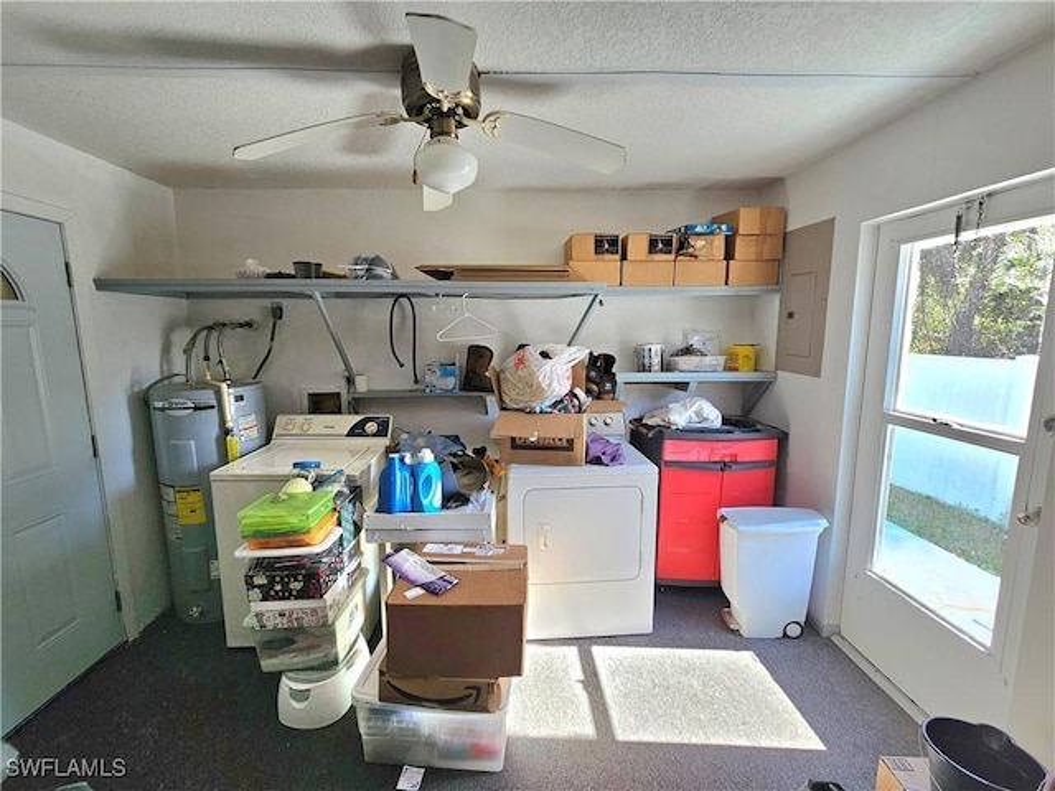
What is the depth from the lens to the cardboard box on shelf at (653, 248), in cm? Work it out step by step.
Edges: (622, 246), (677, 246)
Physical span across the view ≈ 29.3 cm
Apparent span = 677 − 622 = 55 px
Focal length ≈ 450 px
Depth = focal length × physical span ÷ apparent span = 450 × 29.3 ÷ 55 = 239.7 cm
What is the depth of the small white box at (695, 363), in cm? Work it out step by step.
Edges: (666, 363), (724, 363)
Physical span across the view ≈ 33.2 cm
Apparent span = 724 − 666 = 58 px
Depth = focal length × physical span ÷ apparent span = 450 × 33.2 ÷ 58 = 257.6 cm
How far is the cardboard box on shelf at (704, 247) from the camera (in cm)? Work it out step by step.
Edges: (678, 247), (725, 247)
Physical span across the view ≈ 25.7 cm
Apparent span = 725 − 678 = 47 px
Depth = focal length × physical span ÷ apparent span = 450 × 25.7 ÷ 47 = 246.1 cm
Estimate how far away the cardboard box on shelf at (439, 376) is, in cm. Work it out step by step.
Edges: (424, 378), (459, 378)
Physical span across the view ≈ 20.1 cm
Apparent span = 459 − 424 = 35 px
Depth = focal length × physical span ÷ apparent span = 450 × 20.1 ÷ 35 = 258.4 cm
